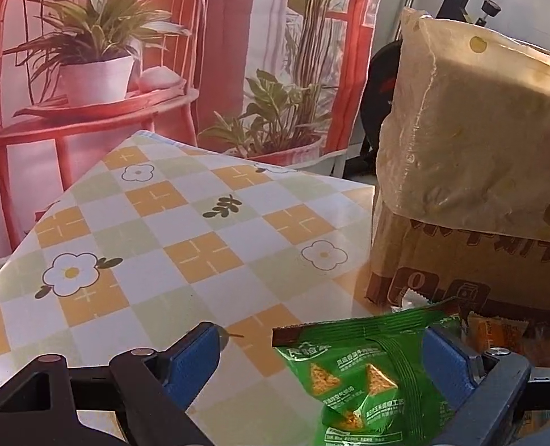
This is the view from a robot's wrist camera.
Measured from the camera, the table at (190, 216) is 42.7 cm away.
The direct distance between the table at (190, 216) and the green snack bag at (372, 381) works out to 27.3 cm.
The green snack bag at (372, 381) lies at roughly 20.7 cm from the camera.
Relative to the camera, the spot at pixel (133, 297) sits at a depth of 33.3 cm.
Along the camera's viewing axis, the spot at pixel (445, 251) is 29.2 cm out.
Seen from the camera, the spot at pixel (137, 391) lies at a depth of 8.1 cm.
